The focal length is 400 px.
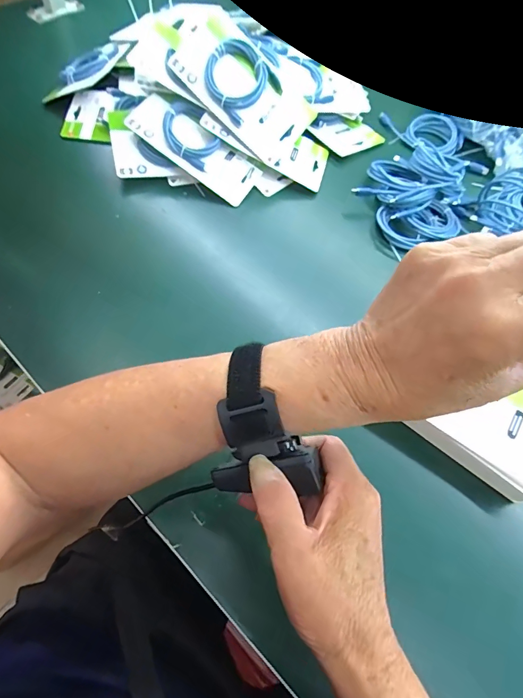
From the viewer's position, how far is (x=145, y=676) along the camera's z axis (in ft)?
1.096

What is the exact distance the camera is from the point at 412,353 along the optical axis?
0.201 meters

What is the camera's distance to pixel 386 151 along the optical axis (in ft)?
2.037

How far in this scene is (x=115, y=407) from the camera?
0.801 feet

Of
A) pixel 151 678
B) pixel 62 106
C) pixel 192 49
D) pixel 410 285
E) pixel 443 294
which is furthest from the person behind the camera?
pixel 62 106

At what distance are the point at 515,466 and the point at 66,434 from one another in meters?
0.372

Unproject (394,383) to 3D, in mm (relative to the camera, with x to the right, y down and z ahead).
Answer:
(69, 18, 211)

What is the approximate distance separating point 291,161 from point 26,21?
573 millimetres

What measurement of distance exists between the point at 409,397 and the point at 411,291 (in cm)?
5.5

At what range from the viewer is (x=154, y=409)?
0.242 meters

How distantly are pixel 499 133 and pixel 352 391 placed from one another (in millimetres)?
580

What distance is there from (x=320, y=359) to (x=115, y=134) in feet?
1.552

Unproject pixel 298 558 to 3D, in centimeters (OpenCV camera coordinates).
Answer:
(2.0, 11.3, 21.3)

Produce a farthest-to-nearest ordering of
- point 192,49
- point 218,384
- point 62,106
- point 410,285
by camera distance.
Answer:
1. point 62,106
2. point 192,49
3. point 218,384
4. point 410,285

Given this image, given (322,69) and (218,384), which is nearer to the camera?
(218,384)

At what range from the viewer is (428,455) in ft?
1.355

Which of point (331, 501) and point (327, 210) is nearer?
point (331, 501)

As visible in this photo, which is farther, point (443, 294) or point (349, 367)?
point (349, 367)

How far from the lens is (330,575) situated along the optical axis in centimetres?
21.4

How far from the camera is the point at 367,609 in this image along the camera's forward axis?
219 millimetres

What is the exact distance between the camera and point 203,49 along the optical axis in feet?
1.661

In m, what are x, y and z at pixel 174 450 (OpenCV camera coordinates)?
(-0.054, 0.064, 0.244)

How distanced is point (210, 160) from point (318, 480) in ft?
1.467
